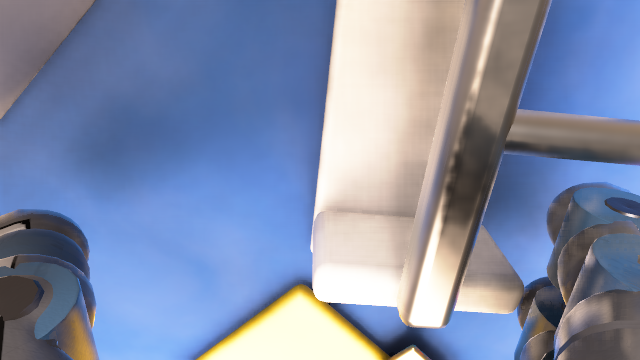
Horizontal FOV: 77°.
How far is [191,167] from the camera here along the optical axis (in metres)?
0.138

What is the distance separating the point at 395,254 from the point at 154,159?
0.085 m

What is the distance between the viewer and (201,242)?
151 millimetres

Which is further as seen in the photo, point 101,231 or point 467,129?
point 101,231

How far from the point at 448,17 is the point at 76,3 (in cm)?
9.9

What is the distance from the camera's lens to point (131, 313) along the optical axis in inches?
6.52

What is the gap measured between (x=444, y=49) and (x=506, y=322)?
0.391 feet

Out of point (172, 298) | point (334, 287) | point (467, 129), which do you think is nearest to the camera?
point (467, 129)

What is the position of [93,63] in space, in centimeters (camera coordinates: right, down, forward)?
(-6.8, -3.5, 12.3)

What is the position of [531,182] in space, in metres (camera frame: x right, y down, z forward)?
(0.074, 0.001, 0.142)

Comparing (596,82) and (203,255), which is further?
(203,255)

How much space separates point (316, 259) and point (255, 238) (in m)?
0.042

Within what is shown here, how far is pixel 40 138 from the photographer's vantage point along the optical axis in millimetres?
133

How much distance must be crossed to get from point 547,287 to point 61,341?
4.48 inches

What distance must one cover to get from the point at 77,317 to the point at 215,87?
0.077 metres

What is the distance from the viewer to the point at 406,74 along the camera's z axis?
12.0cm

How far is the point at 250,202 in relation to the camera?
144 mm

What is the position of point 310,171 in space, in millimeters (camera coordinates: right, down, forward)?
(-3, -3, 139)

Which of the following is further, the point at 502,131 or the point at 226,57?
the point at 226,57

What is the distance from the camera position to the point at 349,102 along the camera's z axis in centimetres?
12.4

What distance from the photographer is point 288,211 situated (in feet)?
0.479

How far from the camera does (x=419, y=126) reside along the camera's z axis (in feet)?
0.418

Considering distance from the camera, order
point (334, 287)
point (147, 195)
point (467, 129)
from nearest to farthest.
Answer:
point (467, 129) → point (334, 287) → point (147, 195)
